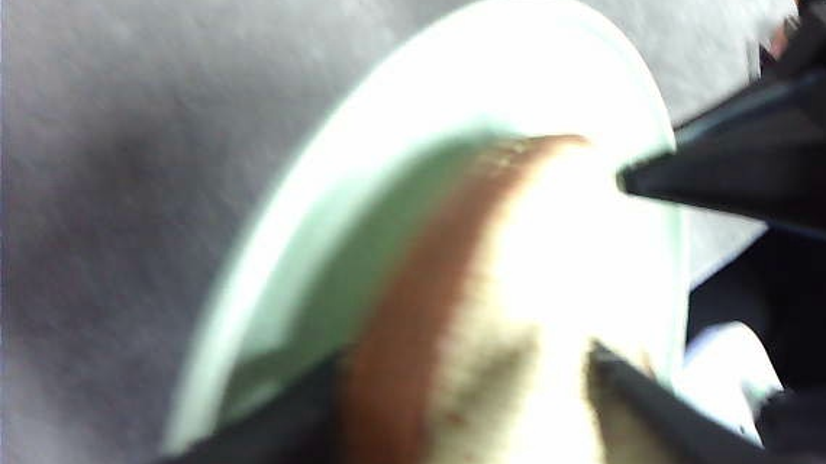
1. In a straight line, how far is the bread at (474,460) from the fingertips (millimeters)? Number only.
25
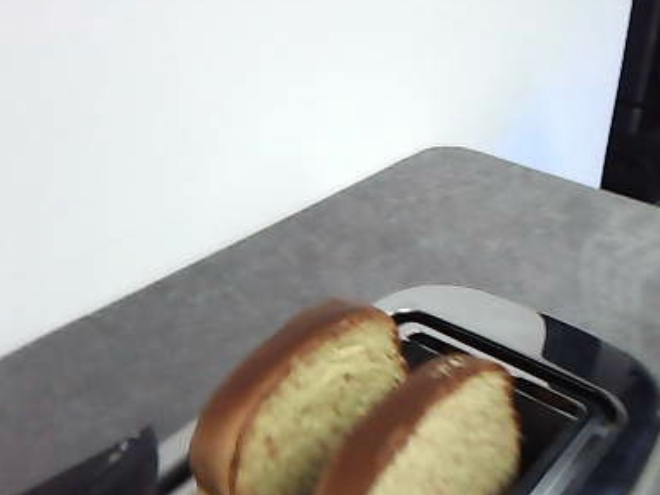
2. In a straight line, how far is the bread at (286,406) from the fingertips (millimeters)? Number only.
155
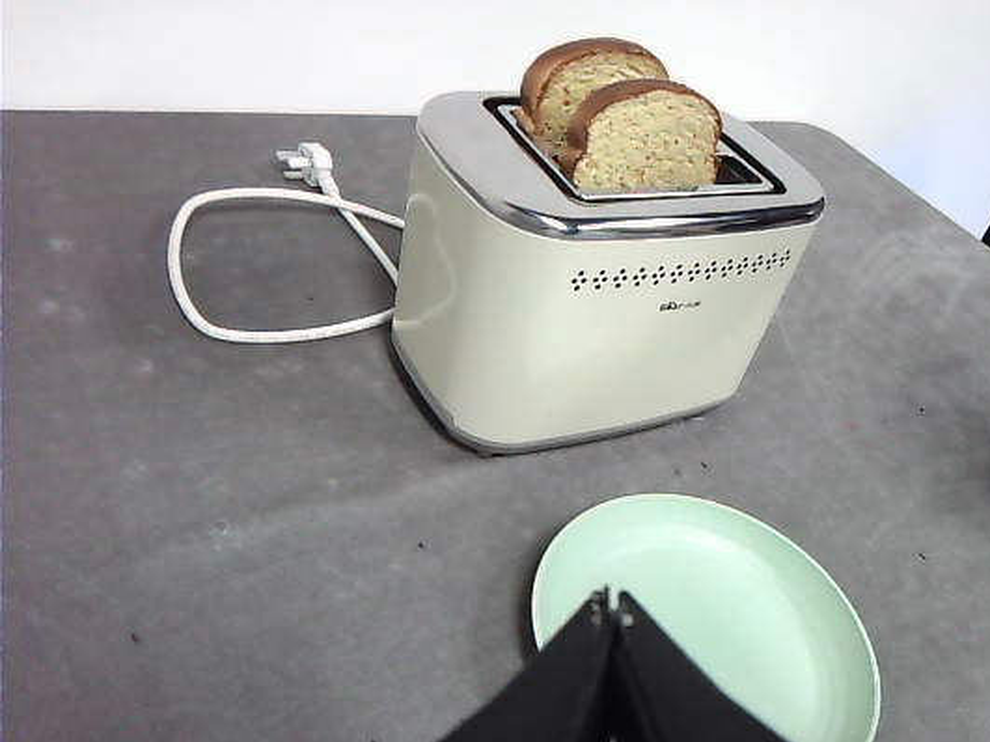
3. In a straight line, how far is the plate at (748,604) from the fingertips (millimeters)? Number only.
391
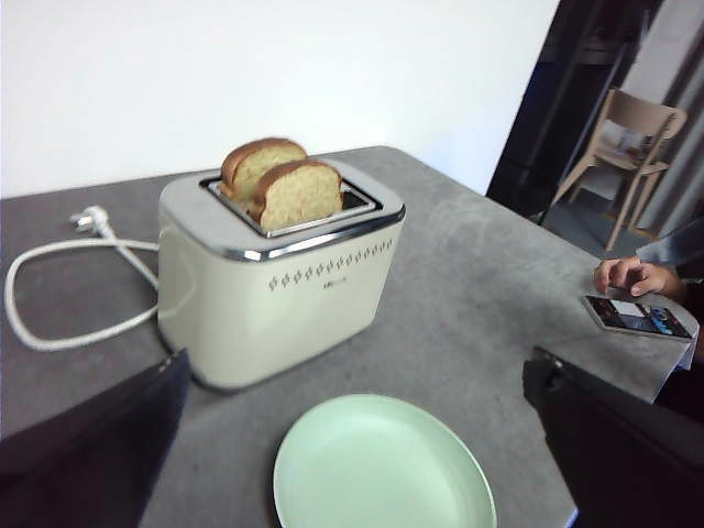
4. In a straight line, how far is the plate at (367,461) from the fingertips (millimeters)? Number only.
385
